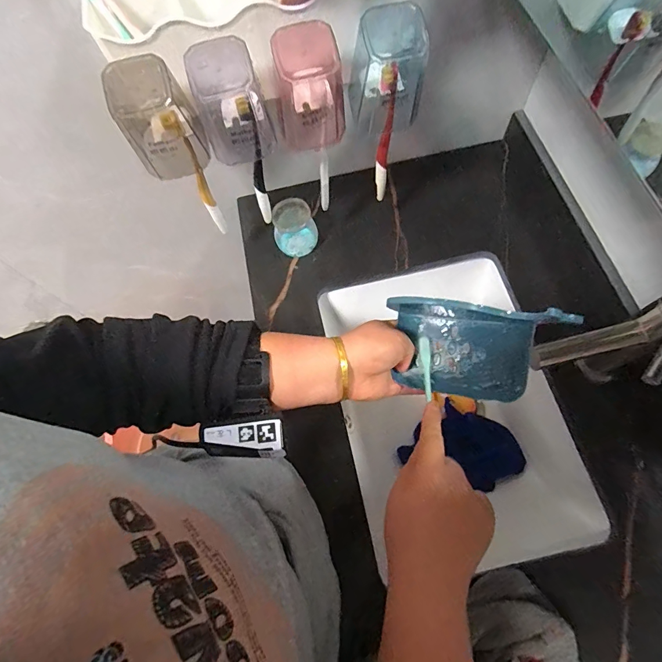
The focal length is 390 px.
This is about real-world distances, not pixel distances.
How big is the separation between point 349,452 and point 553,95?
0.575 meters

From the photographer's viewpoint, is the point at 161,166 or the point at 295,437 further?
the point at 295,437

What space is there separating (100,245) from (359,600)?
0.653m

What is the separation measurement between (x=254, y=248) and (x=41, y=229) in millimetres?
335

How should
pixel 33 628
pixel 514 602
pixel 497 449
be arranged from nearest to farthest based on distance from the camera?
1. pixel 33 628
2. pixel 514 602
3. pixel 497 449

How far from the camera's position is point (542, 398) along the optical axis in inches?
26.05

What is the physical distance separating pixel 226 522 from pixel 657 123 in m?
0.730

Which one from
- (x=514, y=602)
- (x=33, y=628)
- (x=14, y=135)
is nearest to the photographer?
(x=33, y=628)

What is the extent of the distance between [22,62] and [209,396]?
16.34 inches

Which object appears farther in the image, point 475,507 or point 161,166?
point 161,166

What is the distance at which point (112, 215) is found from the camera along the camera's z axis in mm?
640

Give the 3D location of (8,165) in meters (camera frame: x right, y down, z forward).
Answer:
(-0.425, -0.218, 0.520)

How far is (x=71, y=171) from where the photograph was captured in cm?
55.5

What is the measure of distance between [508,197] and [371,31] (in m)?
0.364

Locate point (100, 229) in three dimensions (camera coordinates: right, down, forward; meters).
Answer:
(-0.379, -0.168, 0.651)

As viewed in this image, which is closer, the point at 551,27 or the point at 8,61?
the point at 8,61

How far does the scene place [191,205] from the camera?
673mm

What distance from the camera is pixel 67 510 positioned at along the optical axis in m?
0.170

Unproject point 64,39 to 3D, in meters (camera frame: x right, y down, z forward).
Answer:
(-0.275, -0.301, 0.407)

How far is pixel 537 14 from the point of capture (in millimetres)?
484

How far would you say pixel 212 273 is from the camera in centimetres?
78.2

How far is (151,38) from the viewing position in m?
0.353

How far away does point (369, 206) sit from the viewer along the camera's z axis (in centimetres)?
61.6
